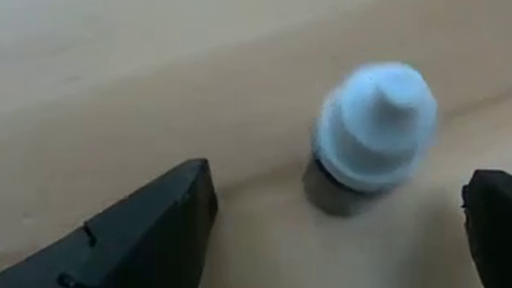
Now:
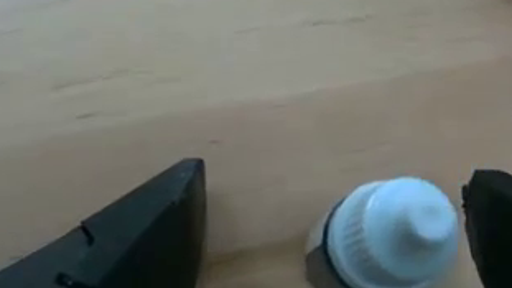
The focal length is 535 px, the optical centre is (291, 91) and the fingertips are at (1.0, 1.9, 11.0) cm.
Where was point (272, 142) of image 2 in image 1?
[260, 79]
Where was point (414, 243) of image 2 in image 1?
[391, 111]
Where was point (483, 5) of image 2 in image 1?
out of view
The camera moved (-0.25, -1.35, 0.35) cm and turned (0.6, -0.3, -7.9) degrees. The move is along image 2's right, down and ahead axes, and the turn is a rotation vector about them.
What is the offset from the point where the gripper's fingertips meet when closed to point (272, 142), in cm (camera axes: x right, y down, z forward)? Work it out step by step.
Match in image 1: (260, 79)
Lens distortion: small
With the camera's turn undone = (260, 79) rotated by (-0.6, 0.3, 7.9) degrees = (264, 81)
Disparity in y = 81 - 142 = -61 px
Pixels from centre = 81 - 91 = -10 px
Depth = (focal length * move down - pixels from centre * move ahead) / disparity = (535 * (-1.35) - (-10) * 0.35) / (-61) = (-722.25 - (-3.5)) / (-61) = -718.75 / (-61) = 11.8 cm
Right of the camera = (x - centre x) * depth / focal length = (272 - 291) * 11.8 / 535 = -0.4 cm
Down from the camera = (y - centre y) * depth / focal length = (142 - 91) * 11.8 / 535 = 1.1 cm
Offset = (right, down, depth) - fingertips = (-0.4, 1.1, 11.8) - (1.0, 1.9, 11.0) = (-1.4, -0.8, 0.8) cm
Between the fingers? maybe
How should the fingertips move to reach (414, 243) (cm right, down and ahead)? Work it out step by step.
Match in image 1: (391, 111)
Lens distortion: small
With the camera's turn undone = (391, 111) rotated by (-0.6, 0.3, 7.9) degrees = (390, 130)
Disparity in y = 130 - 243 = -113 px
Pixels from centre = 130 - 91 = 39 px
Depth = (focal length * move down - pixels from centre * move ahead) / disparity = (535 * (-1.35) - 39 * 0.35) / (-113) = (-722.25 - 13.65) / (-113) = -735.9 / (-113) = 6.5 cm
Right of the camera = (x - centre x) * depth / focal length = (414 - 291) * 6.5 / 535 = 1.5 cm
Down from the camera = (y - centre y) * depth / focal length = (243 - 91) * 6.5 / 535 = 1.8 cm
Offset = (right, down, depth) - fingertips = (1.5, 1.8, 6.5) - (1.0, 1.9, 11.0) = (0.5, -0.1, -4.5) cm
Between the fingers? maybe
